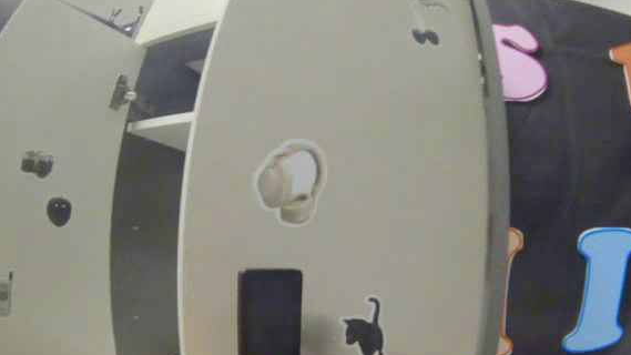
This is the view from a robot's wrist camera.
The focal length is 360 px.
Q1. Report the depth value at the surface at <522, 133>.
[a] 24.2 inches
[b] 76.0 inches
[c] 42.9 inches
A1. a

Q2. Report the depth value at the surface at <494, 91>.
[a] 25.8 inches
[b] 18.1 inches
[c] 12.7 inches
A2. c

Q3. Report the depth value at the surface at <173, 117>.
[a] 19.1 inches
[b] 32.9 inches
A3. a

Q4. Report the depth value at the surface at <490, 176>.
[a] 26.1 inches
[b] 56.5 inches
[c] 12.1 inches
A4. c

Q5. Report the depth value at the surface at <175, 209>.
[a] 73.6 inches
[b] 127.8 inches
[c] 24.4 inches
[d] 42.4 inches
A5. c

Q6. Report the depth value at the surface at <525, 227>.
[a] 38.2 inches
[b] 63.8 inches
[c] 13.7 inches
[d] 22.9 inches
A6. d

